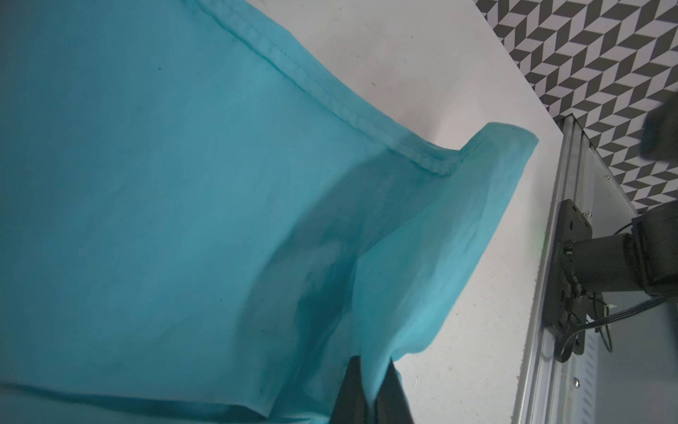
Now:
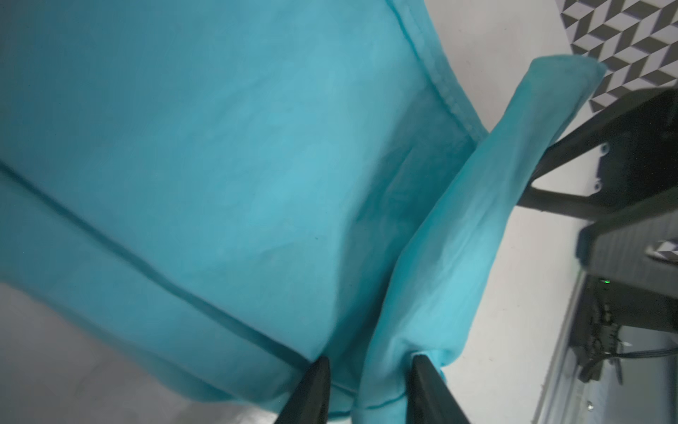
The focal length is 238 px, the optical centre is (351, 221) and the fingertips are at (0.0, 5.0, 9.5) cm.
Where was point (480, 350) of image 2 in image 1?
[439, 362]
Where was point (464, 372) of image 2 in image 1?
[423, 390]
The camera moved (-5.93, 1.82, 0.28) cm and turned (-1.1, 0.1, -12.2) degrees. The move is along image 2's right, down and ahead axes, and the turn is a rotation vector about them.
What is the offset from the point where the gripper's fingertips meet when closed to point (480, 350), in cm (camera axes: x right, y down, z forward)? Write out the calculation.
Same point in image 1: (439, 362)
Lens distortion: small
With the camera's turn undone = (439, 362) rotated by (1.1, -0.1, 12.2) degrees = (407, 371)
Disparity in x = 407 - 480 = -73 px
Pixels from centre = 407 - 351 = 56 px
Depth = (focal length × move right - pixels from centre × move ahead) / disparity = (238 × (-5.93) - 56 × 0.28) / (-73) = (-1411.34 - 15.68) / (-73) = -1427.02 / (-73) = 19.5 cm
Right of the camera ≈ 10.5 cm
Down from the camera ≈ 9.9 cm
From the fingertips = (right, down, depth) - fingertips = (10.5, 9.9, 19.5) - (0.0, 5.0, 9.5) = (10.5, 4.9, 10.0) cm
Between the fingers? no
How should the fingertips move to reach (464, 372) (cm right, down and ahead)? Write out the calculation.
Same point in image 1: (423, 390)
Lens distortion: small
With the camera's turn undone = (423, 390) rotated by (1.1, -0.1, 12.2) degrees = (385, 394)
Disparity in x = 385 - 464 = -79 px
Pixels from centre = 385 - 351 = 34 px
Depth = (focal length × move right - pixels from centre × move ahead) / disparity = (238 × (-5.93) - 34 × 0.28) / (-79) = (-1411.34 - 9.52) / (-79) = -1420.86 / (-79) = 18.0 cm
Right of the camera ≈ 8.5 cm
Down from the camera ≈ 10.7 cm
From the fingertips = (right, down, depth) - fingertips = (8.5, 10.7, 18.0) - (0.0, 5.0, 9.5) = (8.5, 5.7, 8.5) cm
Between the fingers? no
